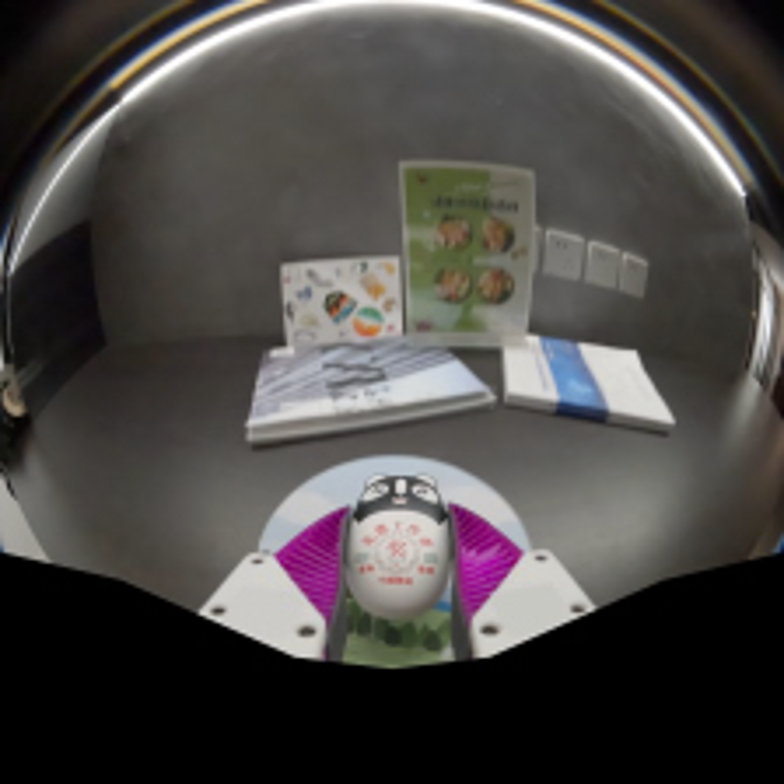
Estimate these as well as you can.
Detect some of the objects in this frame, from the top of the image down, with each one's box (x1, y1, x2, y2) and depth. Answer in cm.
1. green sign: [402, 161, 536, 346], 41.5 cm
2. white wall socket: [542, 231, 584, 280], 48.0 cm
3. white wall socket: [584, 242, 623, 290], 48.0 cm
4. white wall socket: [620, 252, 648, 298], 47.1 cm
5. blue white book: [504, 336, 676, 434], 42.0 cm
6. gray white book: [245, 340, 497, 444], 39.4 cm
7. round mouse pad: [259, 455, 532, 668], 15.1 cm

